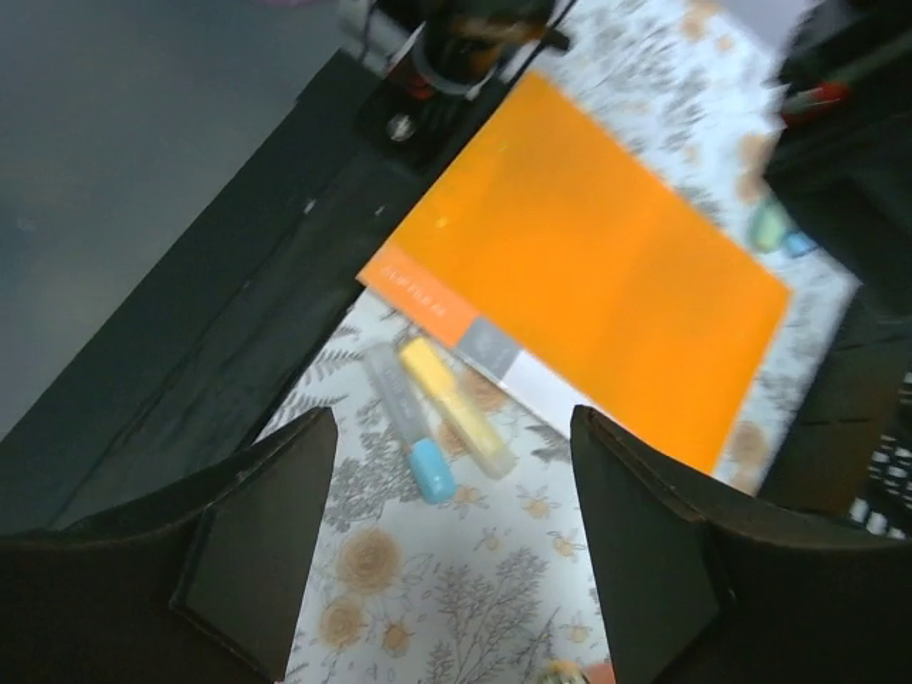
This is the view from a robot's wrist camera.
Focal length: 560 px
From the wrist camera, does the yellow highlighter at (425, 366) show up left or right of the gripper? My answer: left.
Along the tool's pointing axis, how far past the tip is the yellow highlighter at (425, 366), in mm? Around 162 millimetres to go.
